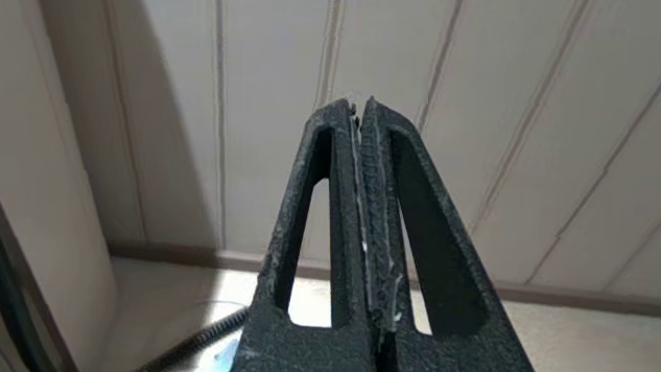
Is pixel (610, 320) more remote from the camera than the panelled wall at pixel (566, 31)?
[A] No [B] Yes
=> B
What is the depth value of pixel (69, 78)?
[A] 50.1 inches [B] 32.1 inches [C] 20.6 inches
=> B
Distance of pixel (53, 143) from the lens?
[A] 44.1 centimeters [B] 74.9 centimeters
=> B
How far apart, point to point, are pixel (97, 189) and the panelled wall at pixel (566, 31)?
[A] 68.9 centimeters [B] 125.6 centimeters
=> A
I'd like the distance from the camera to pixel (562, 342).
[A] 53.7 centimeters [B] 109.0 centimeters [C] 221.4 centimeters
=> B
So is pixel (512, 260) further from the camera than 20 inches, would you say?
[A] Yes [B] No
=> A
